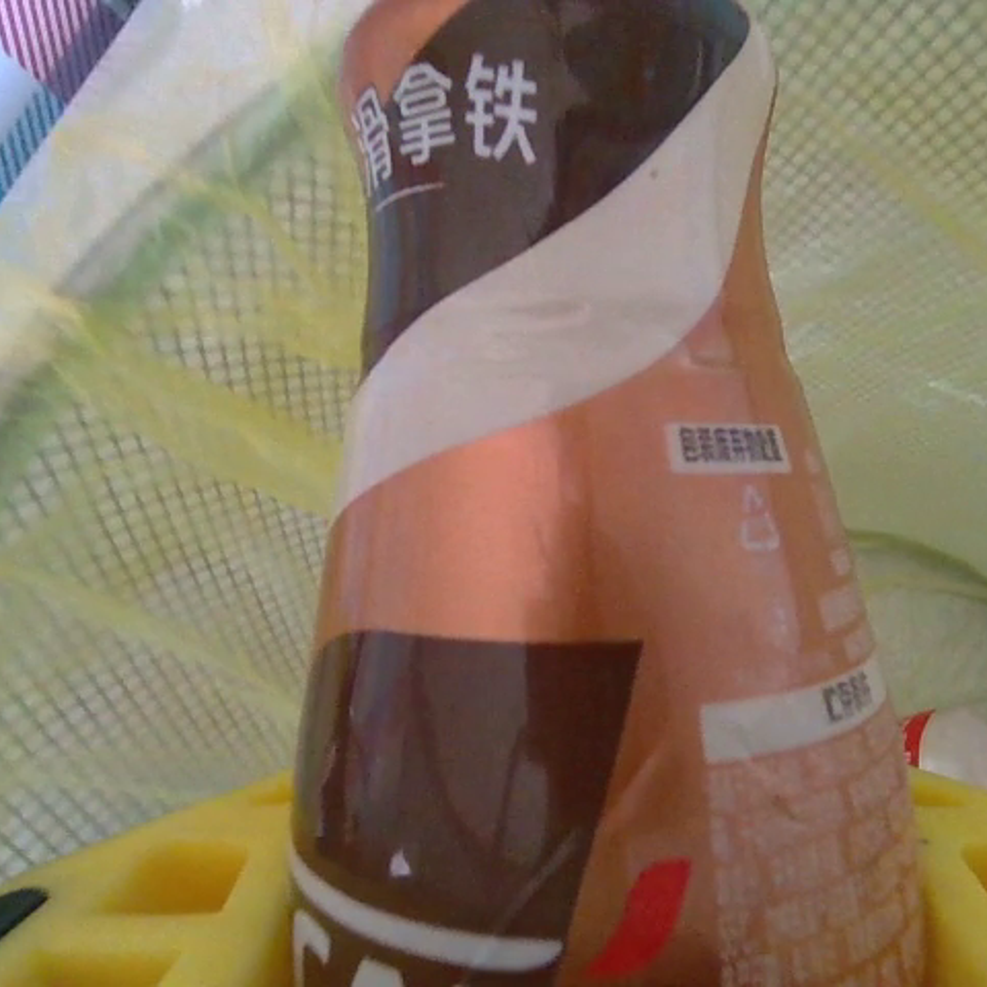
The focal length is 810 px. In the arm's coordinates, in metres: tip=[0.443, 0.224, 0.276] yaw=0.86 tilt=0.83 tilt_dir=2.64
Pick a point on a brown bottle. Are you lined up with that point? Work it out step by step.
Brown bottle: pixel (603, 751)
Spot straight below the gripper: (610, 801)
Error right in the image: about 0.009 m
Error up in the image: about 0.004 m
Image right, in the arm's axes = (cos(yaw), sin(yaw)) = (cos(0.86), sin(0.86)) = (0.652, 0.758)
Image up, in the arm's axes = (-sin(yaw), cos(yaw)) = (-0.758, 0.652)
Move = error right * image right + error up * image up = 0.009 * (0.652, 0.758) + 0.004 * (-0.758, 0.652) = (0.003, 0.009) m
Target = tip + move = (0.443, 0.224) + (0.003, 0.009) = (0.446, 0.233) m
Length of the move = sqrt(0.003^2 + 0.009^2) = 0.009 m
Lined up (within 0.02 m)? 0.009 < 0.02, so yes
